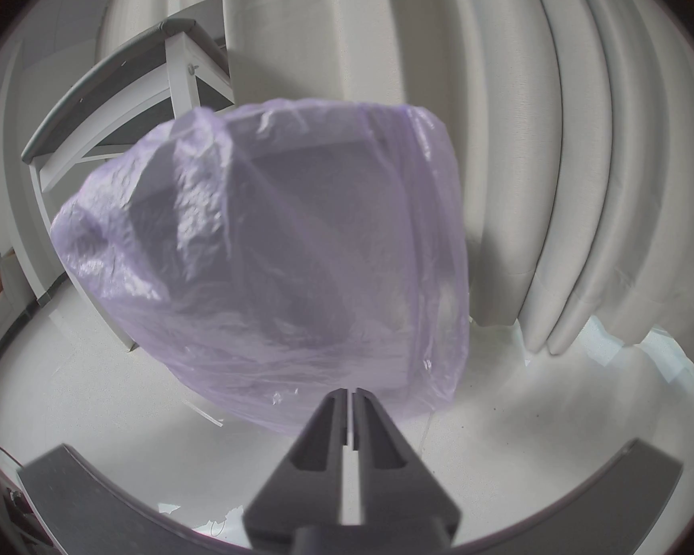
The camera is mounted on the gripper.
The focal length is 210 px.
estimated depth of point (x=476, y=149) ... 20 cm.
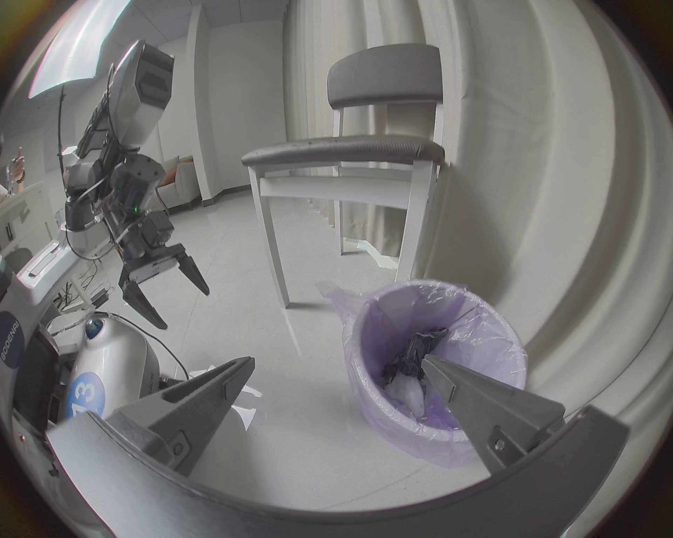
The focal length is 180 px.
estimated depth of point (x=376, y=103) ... 44 cm.
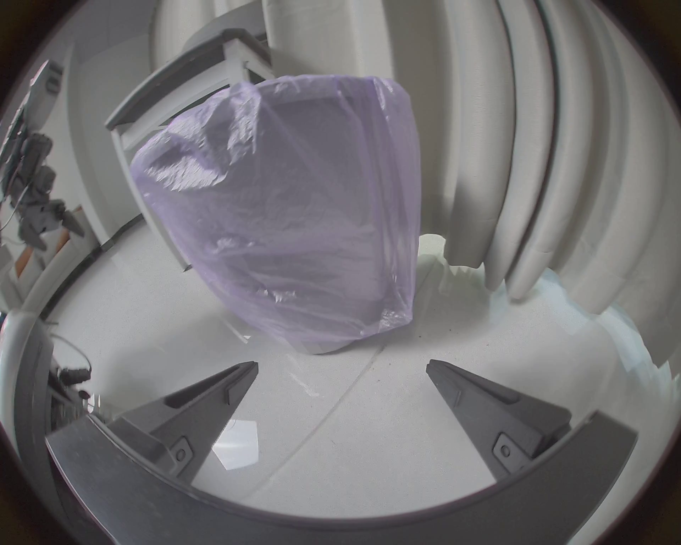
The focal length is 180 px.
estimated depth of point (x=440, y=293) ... 26 cm.
